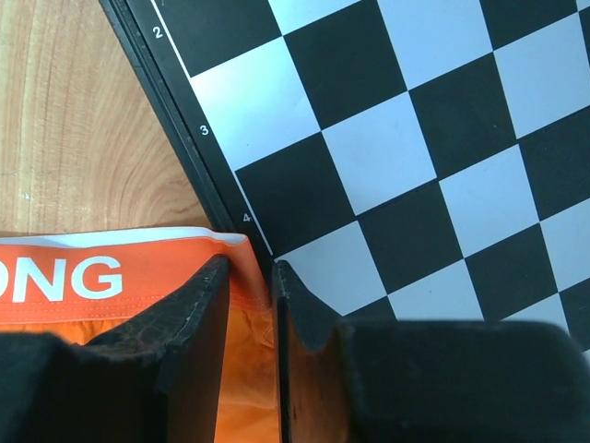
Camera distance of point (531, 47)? 155 millimetres.
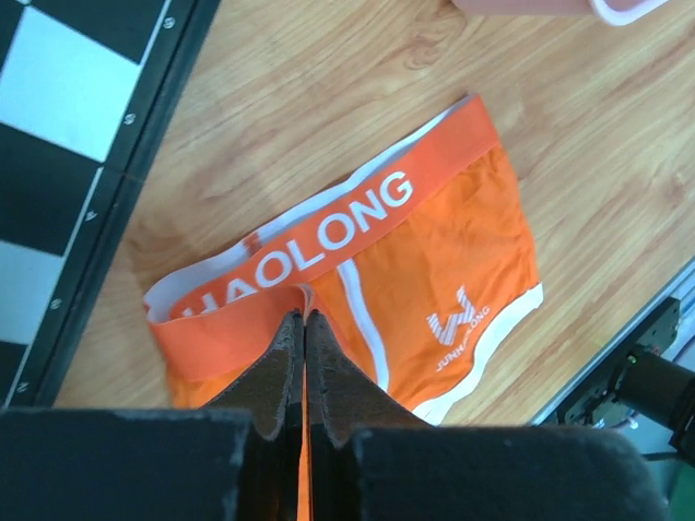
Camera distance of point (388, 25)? 232 millimetres.
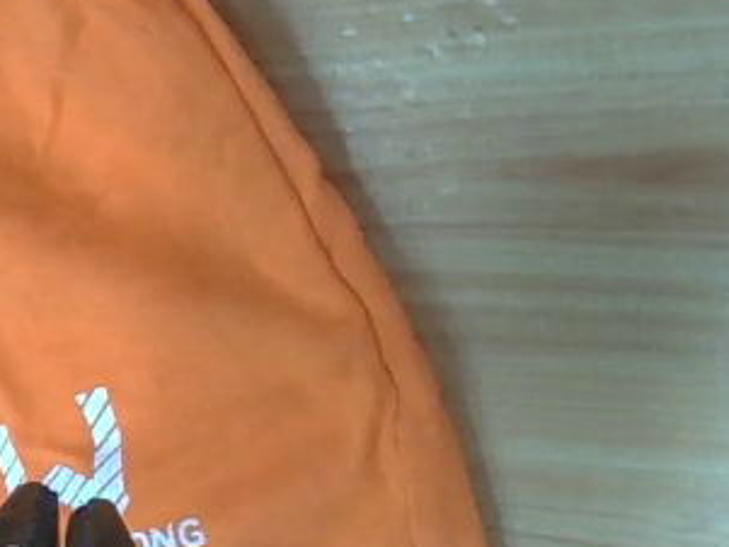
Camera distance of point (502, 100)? 186 millimetres.
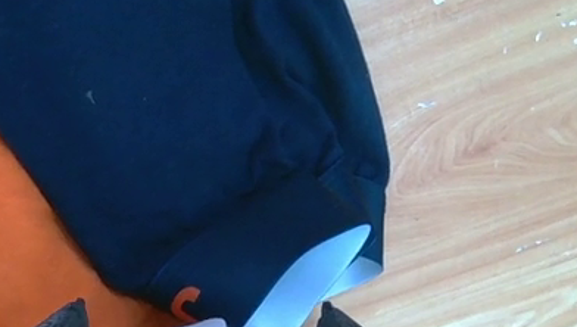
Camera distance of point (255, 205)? 209 millimetres.
